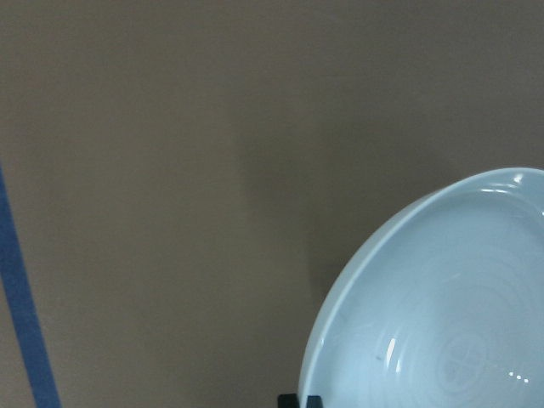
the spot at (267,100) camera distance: 190 mm
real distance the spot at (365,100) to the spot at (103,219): 139 mm
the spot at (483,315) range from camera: 175 mm
